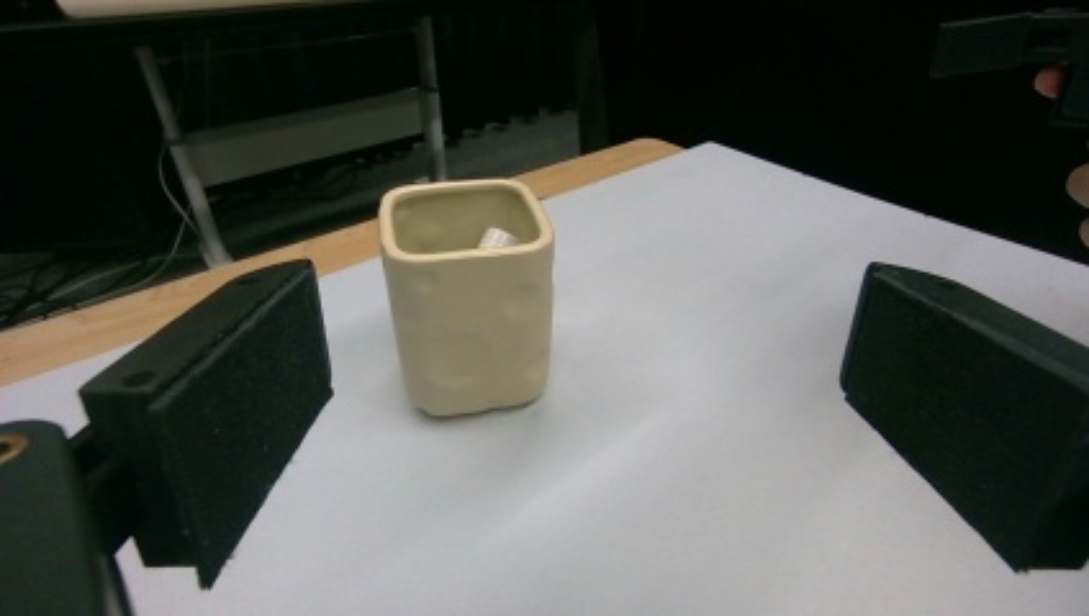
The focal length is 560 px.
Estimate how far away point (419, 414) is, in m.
0.321
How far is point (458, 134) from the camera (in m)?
2.520
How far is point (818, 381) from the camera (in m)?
0.341
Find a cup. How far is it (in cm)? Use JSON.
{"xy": [468, 314], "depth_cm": 27.1}
